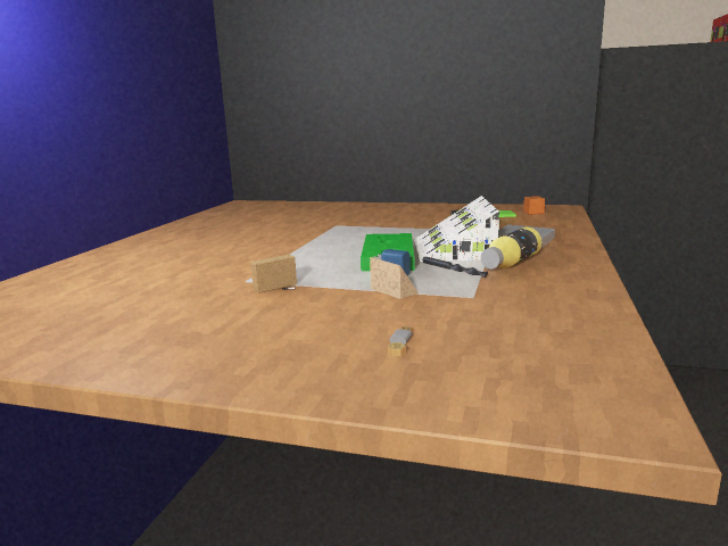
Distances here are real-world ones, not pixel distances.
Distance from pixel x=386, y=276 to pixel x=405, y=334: 6 in
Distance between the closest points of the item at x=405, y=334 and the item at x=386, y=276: 4 in
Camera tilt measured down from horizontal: 17°
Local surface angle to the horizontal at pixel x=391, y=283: 90°
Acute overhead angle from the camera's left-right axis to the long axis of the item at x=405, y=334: 68°
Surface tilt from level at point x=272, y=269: 90°
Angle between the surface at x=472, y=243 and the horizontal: 90°
